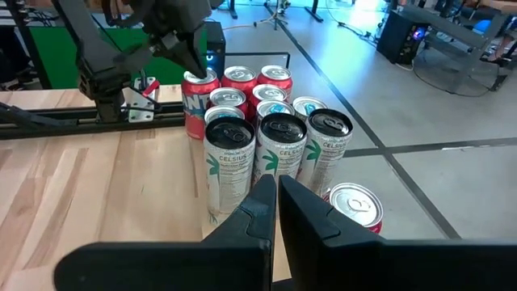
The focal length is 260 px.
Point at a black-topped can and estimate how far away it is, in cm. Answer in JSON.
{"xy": [283, 128], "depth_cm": 29.8}
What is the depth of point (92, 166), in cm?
48.8
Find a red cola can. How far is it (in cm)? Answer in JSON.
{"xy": [239, 78], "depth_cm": 44.3}
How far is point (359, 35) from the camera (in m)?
3.727
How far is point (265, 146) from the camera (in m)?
0.291
